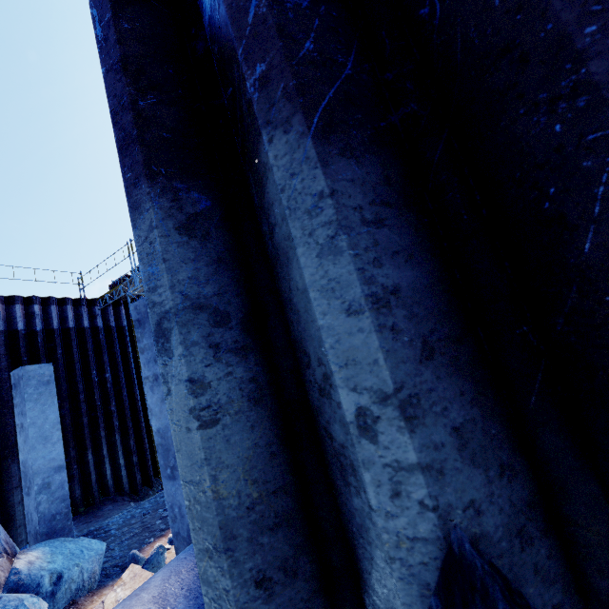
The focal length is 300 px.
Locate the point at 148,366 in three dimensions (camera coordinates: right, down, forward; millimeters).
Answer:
(-2489, 997, 4871)

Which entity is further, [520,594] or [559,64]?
[559,64]

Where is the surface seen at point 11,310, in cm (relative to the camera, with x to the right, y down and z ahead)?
(-989, 21, 1030)

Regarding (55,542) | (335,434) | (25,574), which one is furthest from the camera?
(55,542)

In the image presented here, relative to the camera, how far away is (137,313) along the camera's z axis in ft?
16.6

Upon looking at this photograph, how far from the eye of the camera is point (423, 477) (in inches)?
19.8

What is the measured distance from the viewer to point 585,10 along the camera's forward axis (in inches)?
16.5

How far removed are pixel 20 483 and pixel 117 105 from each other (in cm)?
1284

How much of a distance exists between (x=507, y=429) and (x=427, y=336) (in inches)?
8.7

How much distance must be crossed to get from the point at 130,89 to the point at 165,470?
5112 mm

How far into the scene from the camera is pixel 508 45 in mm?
499

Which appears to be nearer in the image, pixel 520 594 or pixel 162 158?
pixel 520 594

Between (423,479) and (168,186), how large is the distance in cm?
95

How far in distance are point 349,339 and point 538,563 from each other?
481mm

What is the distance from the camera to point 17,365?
9.95 meters

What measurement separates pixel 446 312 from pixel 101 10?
1447 mm

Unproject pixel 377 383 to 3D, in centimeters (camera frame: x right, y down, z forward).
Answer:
(13, 14, 54)

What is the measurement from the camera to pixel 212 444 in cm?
75

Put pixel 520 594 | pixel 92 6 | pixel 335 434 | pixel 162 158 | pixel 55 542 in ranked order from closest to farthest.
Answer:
pixel 520 594 → pixel 335 434 → pixel 162 158 → pixel 92 6 → pixel 55 542

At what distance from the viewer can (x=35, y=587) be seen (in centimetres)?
419

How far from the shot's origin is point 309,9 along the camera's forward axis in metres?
0.71

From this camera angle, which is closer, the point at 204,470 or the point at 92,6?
the point at 204,470

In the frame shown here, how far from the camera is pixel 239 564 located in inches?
27.7
